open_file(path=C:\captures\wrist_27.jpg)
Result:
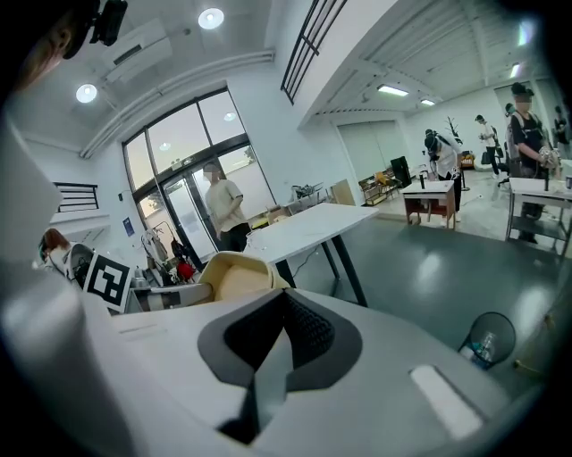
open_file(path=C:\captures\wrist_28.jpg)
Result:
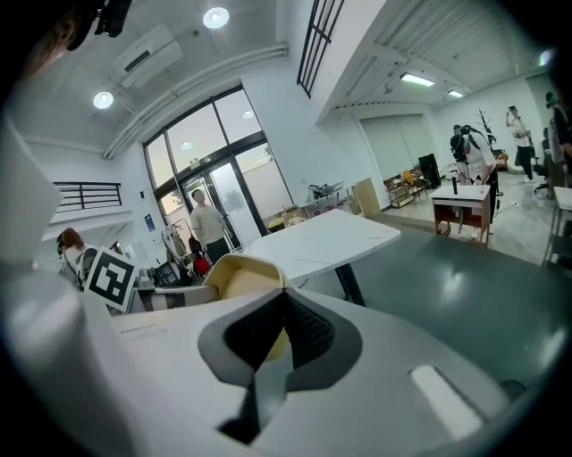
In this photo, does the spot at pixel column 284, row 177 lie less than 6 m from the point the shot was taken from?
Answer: Yes
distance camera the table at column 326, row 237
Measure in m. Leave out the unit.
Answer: 0.57
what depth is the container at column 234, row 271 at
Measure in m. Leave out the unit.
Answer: 0.24
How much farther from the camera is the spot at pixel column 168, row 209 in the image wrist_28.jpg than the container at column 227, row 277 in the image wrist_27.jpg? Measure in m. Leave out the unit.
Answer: 2.84
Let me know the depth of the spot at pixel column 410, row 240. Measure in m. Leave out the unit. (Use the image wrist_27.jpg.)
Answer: 1.22
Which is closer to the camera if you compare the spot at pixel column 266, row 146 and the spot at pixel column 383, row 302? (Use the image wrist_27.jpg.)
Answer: spot at pixel column 383, row 302
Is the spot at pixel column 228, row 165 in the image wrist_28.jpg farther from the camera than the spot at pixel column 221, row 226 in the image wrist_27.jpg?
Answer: Yes
